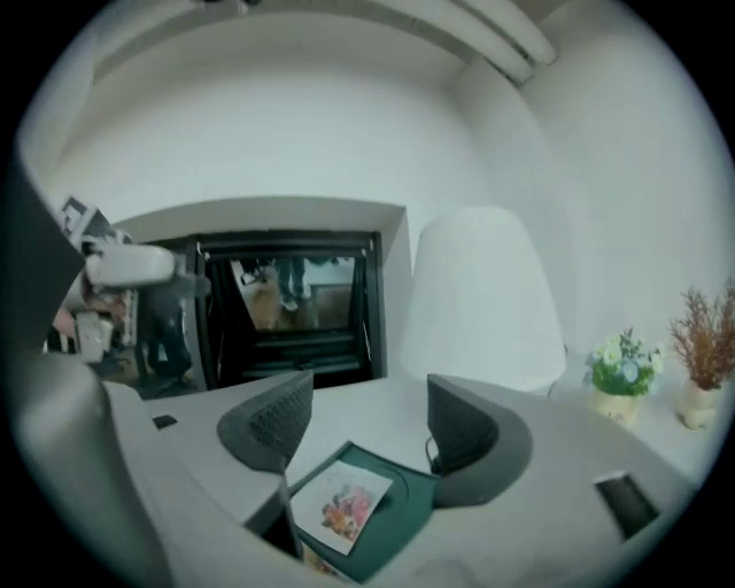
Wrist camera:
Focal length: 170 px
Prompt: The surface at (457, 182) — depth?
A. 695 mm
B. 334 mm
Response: A. 695 mm

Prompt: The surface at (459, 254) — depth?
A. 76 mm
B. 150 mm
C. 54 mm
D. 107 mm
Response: B. 150 mm

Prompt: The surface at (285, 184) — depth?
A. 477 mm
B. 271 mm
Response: A. 477 mm

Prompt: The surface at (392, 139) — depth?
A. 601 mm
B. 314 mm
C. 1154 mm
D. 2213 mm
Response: A. 601 mm

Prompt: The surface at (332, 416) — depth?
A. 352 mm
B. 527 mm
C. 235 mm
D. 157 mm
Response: A. 352 mm

